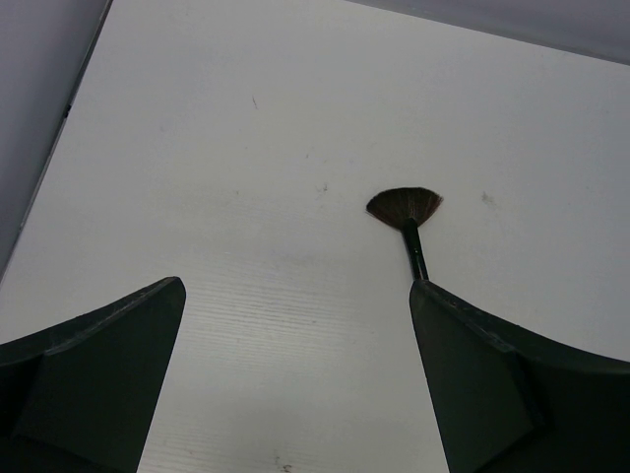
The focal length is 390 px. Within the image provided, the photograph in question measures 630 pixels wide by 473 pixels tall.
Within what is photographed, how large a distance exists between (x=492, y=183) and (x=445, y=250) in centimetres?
11.0

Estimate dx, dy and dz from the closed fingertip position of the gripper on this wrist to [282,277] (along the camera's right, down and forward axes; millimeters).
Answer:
(-24, 18, 237)

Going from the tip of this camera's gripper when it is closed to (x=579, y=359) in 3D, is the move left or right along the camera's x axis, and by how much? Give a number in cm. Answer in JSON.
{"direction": "right", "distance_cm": 5.6}

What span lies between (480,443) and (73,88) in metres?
0.510

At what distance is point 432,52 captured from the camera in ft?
1.656

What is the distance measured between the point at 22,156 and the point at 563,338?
59.6cm

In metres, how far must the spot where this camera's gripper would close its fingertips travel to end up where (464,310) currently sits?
0.064

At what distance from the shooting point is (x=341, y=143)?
0.443 m

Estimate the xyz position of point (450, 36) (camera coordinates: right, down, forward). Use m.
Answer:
(0.189, -0.280, 0.518)

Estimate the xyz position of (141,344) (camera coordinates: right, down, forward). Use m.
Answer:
(-0.051, 0.030, 0.114)

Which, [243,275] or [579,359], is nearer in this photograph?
[579,359]

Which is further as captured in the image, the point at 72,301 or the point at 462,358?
the point at 72,301

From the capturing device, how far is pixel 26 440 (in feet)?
0.228

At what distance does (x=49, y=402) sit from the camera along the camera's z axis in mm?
75

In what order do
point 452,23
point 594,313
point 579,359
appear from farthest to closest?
point 452,23 > point 594,313 > point 579,359

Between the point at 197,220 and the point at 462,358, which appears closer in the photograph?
the point at 462,358

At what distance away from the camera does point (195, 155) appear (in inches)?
16.30

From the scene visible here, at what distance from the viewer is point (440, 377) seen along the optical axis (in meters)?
0.116

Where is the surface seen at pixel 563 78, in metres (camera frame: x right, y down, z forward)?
(0.348, -0.226, 0.523)

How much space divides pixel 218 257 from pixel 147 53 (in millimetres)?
263

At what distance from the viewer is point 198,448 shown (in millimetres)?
330

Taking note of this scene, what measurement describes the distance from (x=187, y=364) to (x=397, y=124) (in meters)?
0.351

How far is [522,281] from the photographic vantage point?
0.420m

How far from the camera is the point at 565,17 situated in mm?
532

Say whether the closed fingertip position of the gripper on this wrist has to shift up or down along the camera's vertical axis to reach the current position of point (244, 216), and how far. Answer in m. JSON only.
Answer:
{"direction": "up", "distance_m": 0.044}

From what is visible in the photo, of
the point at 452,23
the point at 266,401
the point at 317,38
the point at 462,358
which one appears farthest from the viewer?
the point at 452,23

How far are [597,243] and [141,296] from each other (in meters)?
0.509
